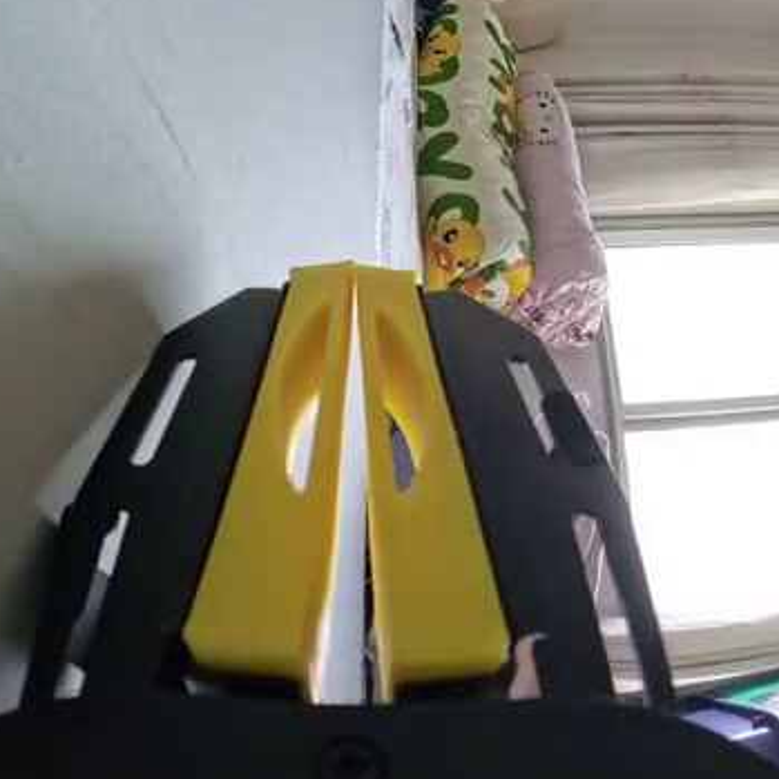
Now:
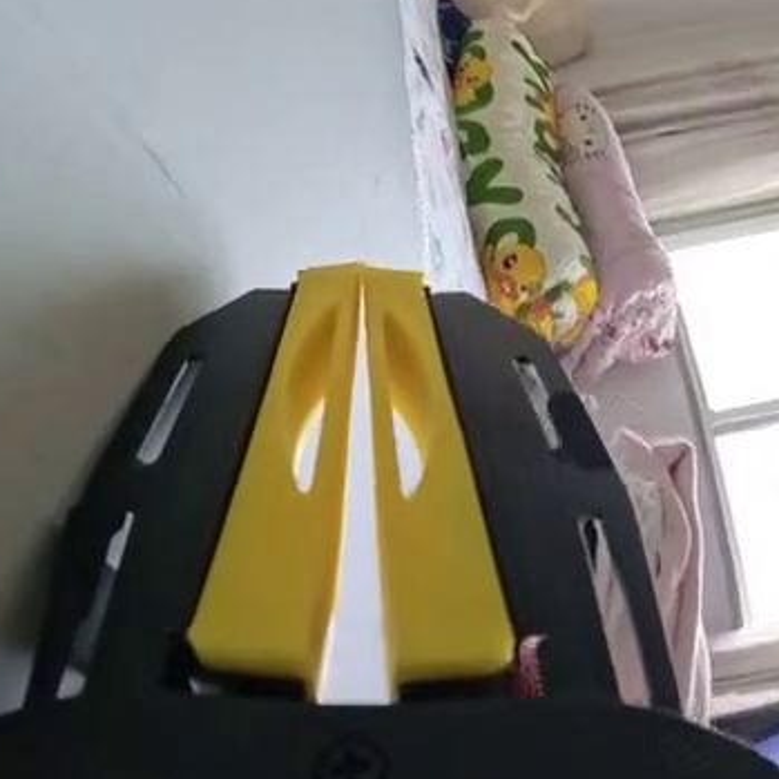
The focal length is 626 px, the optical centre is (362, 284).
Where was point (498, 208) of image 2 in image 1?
[446, 182]
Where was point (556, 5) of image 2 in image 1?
out of view
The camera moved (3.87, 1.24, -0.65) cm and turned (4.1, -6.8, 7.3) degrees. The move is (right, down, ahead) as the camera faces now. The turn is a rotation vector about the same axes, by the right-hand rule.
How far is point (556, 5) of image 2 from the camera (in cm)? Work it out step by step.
Same point in image 1: out of view, so can't triangulate
Estimated depth ≈ 263.8 cm
